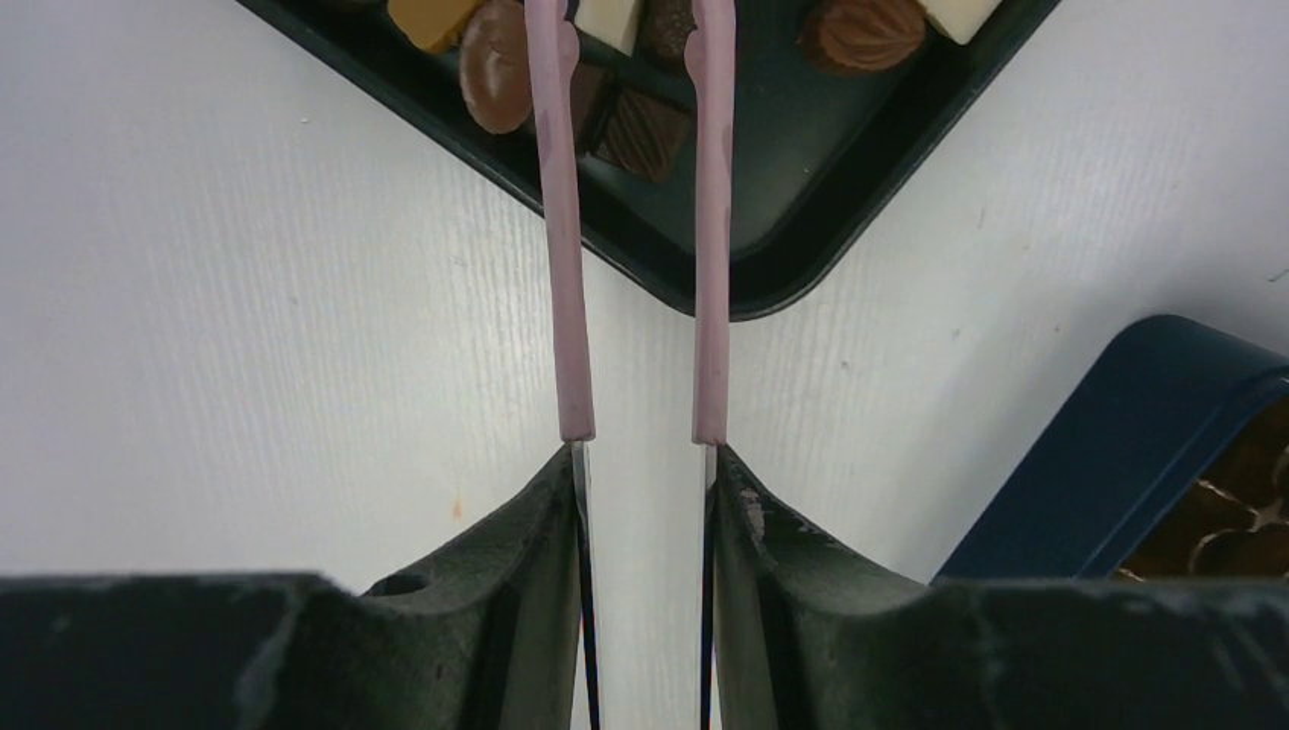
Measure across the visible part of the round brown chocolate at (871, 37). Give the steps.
Physical size ≈ 3.7 cm
Edges: (798, 37), (923, 37)
Size in the image = 923 - 798 = 125 px
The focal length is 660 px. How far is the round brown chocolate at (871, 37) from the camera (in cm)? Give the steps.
Depth = focal length × physical size / size in the image = 660 × 3.7 / 125 = 19.5 cm
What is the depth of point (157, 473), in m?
0.258
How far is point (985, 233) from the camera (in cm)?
23.4
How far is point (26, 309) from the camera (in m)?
0.230
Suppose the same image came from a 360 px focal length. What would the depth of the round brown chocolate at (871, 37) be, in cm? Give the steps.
Depth = focal length × physical size / size in the image = 360 × 3.7 / 125 = 10.7 cm
